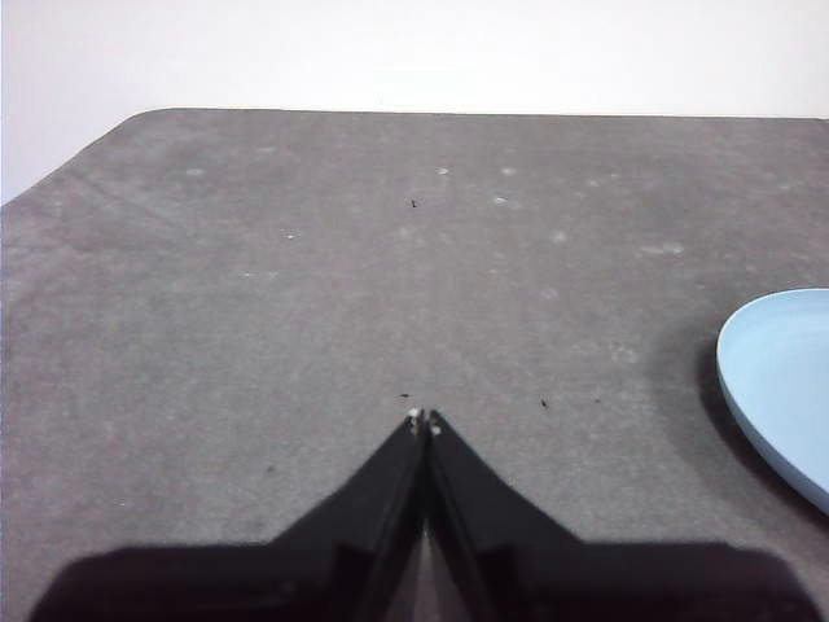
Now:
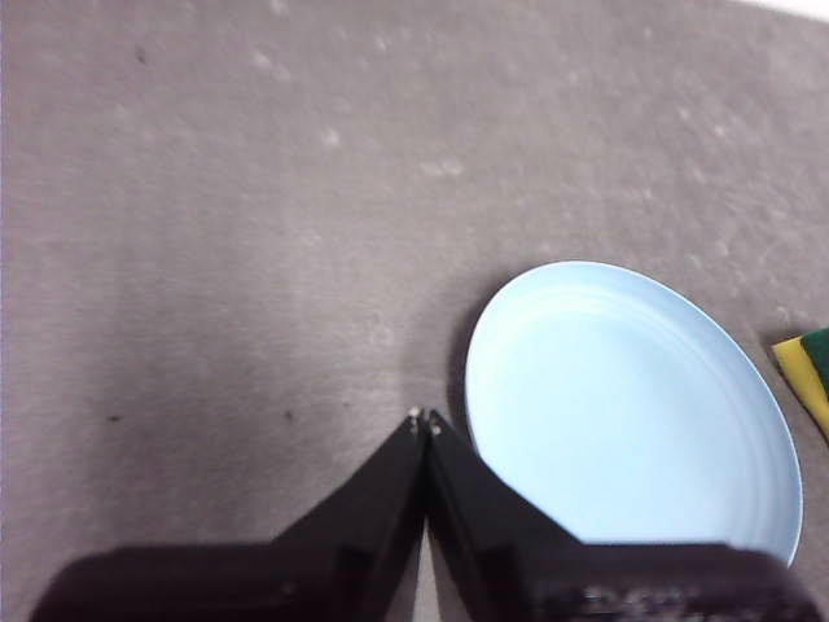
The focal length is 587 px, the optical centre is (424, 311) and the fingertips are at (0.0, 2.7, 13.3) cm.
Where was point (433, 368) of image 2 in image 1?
[683, 381]
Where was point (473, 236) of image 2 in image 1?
[705, 291]
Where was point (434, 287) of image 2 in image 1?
[672, 325]
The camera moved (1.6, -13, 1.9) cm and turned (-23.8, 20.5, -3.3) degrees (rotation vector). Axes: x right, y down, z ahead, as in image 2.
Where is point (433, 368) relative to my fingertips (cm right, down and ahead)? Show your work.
Same point in image 1: (683, 381)
Lens distortion: small
With the camera's turn undone = (683, 381) rotated by (23.8, -20.5, 3.3) degrees = (463, 142)
Shift in y = 142 - 368 = -226 px
Pixels from centre = 142 - 311 = -169 px
Depth = (focal length × move down - pixels from centre × move ahead) / shift = (587 × (-13) - (-169) × 1.9) / (-226) = (-7631 - (-321.1)) / (-226) = -7309.9 / (-226) = 32.3 cm
Right of the camera = (x - centre x) × depth / focal length = (433 - 424) × 32.3 / 587 = 0.5 cm
Down from the camera = (y - centre y) × depth / focal length = (368 - 311) × 32.3 / 587 = 3.1 cm
Offset = (right, down, depth) - fingertips = (0.5, 3.1, 32.3) - (0.0, 2.7, 13.3) = (0.5, 0.4, 19.0) cm
Between the fingers? no
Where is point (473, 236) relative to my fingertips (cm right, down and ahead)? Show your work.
Same point in image 1: (705, 291)
Lens distortion: small
With the camera's turn undone = (705, 291) rotated by (23.8, -20.5, 3.3) degrees = (496, 52)
Shift in y = 52 - 236 = -184 px
Pixels from centre = 52 - 311 = -259 px
Depth = (focal length × move down - pixels from centre × move ahead) / shift = (587 × (-13) - (-259) × 1.9) / (-184) = (-7631 - (-492.1)) / (-184) = -7138.9 / (-184) = 38.8 cm
Right of the camera = (x - centre x) × depth / focal length = (473 - 424) × 38.8 / 587 = 3.2 cm
Down from the camera = (y - centre y) × depth / focal length = (236 - 311) × 38.8 / 587 = -5.0 cm
Offset = (right, down, depth) - fingertips = (3.2, -5.0, 38.8) - (0.0, 2.7, 13.3) = (3.2, -7.7, 25.5) cm
Between the fingers? no
